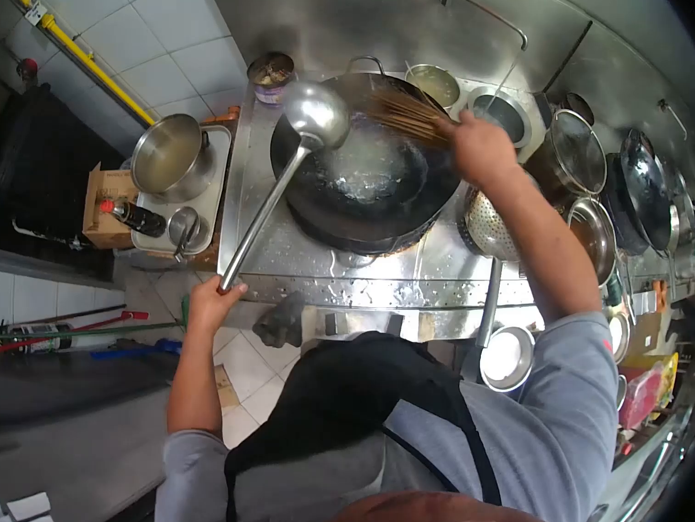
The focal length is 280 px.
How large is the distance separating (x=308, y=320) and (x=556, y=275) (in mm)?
543

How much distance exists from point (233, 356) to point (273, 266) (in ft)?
3.050

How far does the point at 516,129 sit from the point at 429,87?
37.3 centimetres

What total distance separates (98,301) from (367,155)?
1671 millimetres

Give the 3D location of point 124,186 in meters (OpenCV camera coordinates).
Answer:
(-0.838, -0.277, 0.790)

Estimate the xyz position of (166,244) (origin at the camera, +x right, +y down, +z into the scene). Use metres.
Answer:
(-0.586, -0.047, 0.780)

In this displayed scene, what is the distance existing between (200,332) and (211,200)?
518 millimetres

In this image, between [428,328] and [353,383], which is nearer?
[353,383]

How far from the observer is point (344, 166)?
2.230 feet

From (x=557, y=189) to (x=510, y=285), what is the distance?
12.83 inches

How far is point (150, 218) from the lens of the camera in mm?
727

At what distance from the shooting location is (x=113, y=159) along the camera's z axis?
0.986 metres

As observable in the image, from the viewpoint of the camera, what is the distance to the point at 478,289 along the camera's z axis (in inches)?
28.69

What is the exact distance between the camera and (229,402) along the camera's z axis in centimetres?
134.7

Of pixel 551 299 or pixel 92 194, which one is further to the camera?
pixel 92 194

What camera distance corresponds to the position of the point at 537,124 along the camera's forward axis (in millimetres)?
745

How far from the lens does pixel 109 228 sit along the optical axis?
75.6 cm

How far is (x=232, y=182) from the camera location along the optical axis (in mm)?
747

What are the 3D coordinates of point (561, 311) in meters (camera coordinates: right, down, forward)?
(0.275, 0.068, 0.278)

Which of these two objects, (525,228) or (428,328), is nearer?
(525,228)

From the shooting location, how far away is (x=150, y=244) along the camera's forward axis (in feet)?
2.535

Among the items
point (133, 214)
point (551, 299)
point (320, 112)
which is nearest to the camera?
point (551, 299)

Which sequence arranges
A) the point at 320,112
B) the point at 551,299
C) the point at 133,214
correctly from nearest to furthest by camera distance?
1. the point at 551,299
2. the point at 320,112
3. the point at 133,214
